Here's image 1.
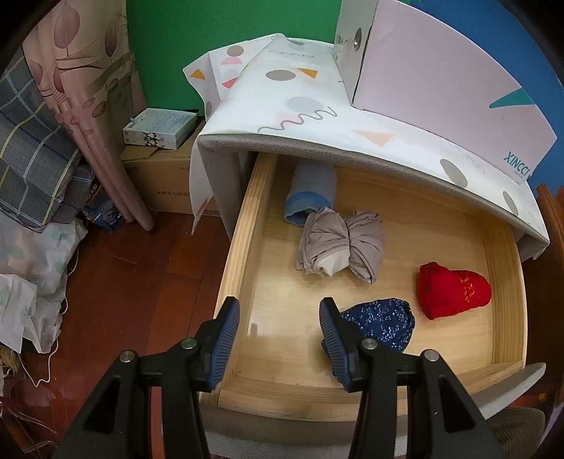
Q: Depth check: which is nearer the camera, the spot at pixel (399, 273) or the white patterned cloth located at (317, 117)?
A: white patterned cloth located at (317, 117)
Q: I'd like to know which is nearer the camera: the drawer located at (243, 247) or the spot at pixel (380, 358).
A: spot at pixel (380, 358)
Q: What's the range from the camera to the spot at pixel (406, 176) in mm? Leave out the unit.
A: 127
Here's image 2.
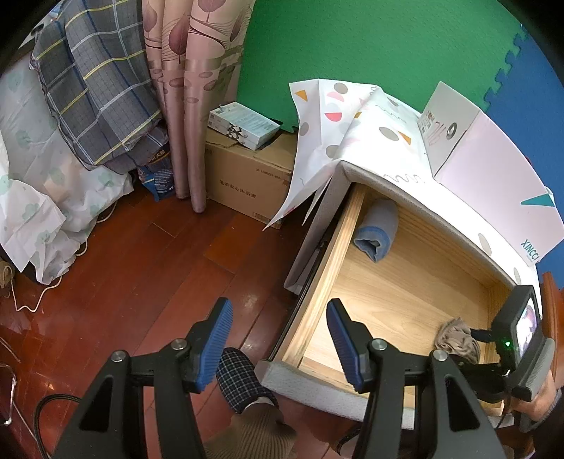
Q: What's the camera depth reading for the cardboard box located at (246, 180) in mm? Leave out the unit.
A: 525
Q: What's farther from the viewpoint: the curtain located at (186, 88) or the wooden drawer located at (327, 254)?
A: curtain
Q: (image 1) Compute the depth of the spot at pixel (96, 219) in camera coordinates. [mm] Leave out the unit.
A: 528
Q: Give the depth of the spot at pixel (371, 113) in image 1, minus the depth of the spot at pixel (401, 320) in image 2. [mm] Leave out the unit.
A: -89
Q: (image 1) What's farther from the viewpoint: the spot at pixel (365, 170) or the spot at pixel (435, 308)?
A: spot at pixel (435, 308)
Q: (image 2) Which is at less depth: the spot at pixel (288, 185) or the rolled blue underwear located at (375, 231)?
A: rolled blue underwear located at (375, 231)
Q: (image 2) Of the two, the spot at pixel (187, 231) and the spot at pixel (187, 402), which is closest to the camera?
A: spot at pixel (187, 402)
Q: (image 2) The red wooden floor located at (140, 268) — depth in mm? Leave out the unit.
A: 512
